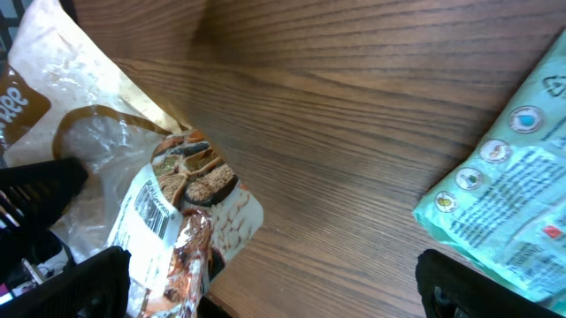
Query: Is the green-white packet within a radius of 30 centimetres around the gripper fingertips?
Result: yes
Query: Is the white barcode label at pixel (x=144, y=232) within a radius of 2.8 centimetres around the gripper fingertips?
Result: no
